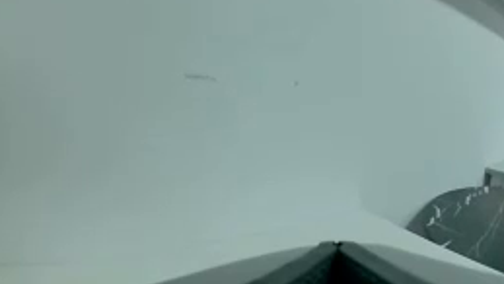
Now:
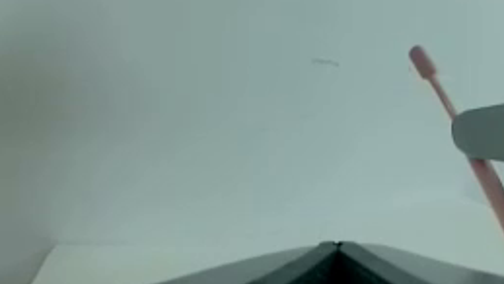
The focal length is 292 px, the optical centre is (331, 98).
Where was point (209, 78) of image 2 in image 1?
[87, 98]
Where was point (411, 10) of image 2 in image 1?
[304, 28]
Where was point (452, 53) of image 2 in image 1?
[349, 71]
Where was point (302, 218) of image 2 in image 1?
[193, 240]
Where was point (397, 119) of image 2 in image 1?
[290, 137]
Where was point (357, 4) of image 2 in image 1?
[244, 23]
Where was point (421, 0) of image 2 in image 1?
[315, 19]
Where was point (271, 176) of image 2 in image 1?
[155, 197]
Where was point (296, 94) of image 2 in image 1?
[178, 113]
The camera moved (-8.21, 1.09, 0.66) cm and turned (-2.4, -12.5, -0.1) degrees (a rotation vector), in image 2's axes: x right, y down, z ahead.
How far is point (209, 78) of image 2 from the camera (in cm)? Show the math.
Same point in image 1: (87, 98)
Lens distortion: too large to triangulate
Depth by eye ≈ 38.7 cm
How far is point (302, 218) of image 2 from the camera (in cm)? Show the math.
Same point in image 1: (193, 240)
Lens distortion: too large to triangulate
Depth by eye ≈ 48.1 cm
